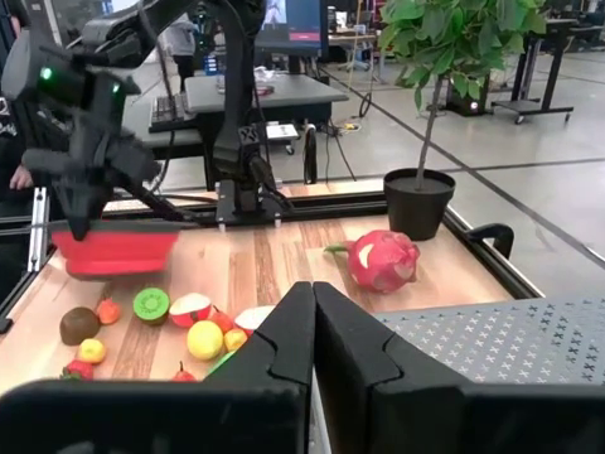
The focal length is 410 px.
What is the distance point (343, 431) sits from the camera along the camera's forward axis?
7.5 centimetres

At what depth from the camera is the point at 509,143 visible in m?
3.804

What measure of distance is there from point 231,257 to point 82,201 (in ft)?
0.867

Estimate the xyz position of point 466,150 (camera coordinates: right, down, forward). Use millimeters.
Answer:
(1420, -661, 3665)

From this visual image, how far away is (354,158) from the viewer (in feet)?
11.631

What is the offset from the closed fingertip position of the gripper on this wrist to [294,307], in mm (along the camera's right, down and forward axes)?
(-5, -2, -22)

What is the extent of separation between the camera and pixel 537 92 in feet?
15.891

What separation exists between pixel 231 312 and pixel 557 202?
9.222ft

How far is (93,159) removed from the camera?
476 mm

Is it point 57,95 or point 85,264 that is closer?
point 57,95

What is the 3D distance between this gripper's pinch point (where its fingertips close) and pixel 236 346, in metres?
0.399

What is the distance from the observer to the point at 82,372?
1.426 feet

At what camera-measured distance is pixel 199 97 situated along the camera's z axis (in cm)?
121.7

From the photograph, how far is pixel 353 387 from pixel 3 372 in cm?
55.9

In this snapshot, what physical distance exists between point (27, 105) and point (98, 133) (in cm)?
26.3

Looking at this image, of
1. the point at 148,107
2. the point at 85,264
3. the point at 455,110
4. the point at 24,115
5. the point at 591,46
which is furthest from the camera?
the point at 591,46

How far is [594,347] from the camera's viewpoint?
0.316 m

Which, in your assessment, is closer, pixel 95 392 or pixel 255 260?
pixel 95 392

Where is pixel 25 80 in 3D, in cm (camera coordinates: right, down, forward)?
(-28.7, -15.2, 40.4)

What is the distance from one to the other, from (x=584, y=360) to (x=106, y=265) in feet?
1.769

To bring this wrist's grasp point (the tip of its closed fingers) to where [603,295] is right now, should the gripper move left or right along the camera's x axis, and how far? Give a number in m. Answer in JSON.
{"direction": "right", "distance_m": 0.255}

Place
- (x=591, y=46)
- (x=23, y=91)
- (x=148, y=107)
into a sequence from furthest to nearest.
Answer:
1. (x=591, y=46)
2. (x=148, y=107)
3. (x=23, y=91)

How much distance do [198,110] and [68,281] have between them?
0.645 meters

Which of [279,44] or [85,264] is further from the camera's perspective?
[279,44]

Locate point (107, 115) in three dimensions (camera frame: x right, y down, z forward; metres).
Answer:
(-0.237, -0.135, 0.482)

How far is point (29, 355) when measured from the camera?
488 mm

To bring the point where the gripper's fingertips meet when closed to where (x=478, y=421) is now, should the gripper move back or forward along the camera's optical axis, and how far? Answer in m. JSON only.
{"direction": "back", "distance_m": 0.073}
